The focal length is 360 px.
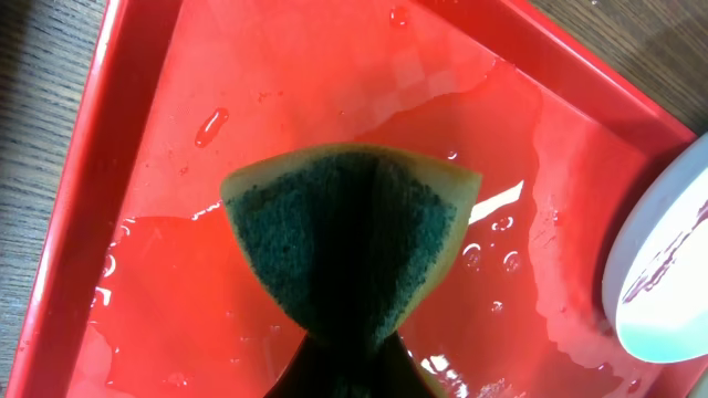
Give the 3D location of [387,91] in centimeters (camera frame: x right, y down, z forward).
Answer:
(1.2, -4.1, 13.5)

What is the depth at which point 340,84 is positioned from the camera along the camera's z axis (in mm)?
129

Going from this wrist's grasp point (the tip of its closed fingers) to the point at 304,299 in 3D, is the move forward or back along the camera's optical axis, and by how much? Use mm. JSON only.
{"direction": "back", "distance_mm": 23}

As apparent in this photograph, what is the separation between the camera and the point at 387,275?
0.072 meters

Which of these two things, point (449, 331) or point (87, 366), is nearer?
point (87, 366)

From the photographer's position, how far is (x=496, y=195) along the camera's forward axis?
0.167 metres

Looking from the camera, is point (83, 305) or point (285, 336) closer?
point (83, 305)

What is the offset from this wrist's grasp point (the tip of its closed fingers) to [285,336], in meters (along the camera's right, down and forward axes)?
(-0.029, 0.026, 0.061)

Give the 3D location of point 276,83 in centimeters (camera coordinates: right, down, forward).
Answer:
(-2.7, -4.0, 12.3)

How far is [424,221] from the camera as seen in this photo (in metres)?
0.073

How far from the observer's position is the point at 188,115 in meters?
0.118

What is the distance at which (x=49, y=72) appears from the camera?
0.105 m

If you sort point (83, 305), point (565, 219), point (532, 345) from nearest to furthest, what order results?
point (83, 305) → point (565, 219) → point (532, 345)

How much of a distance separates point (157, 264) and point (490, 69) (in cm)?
14.9

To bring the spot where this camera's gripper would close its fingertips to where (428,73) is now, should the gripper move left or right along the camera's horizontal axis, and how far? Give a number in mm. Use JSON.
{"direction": "right", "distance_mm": 29}

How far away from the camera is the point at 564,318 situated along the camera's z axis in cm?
21.3

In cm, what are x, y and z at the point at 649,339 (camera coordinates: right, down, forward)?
(18.9, 9.0, 22.8)

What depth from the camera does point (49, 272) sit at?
0.105 metres

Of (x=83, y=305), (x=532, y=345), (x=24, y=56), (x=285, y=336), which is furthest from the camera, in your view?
(x=532, y=345)

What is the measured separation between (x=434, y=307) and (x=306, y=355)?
12.1 centimetres

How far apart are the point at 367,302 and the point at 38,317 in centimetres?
10.7

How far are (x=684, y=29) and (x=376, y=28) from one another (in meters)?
0.162

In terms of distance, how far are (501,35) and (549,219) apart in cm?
9.6

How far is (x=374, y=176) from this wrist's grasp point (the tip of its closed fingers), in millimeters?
42

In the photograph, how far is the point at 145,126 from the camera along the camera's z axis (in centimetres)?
11.4

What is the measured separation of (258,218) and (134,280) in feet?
0.277
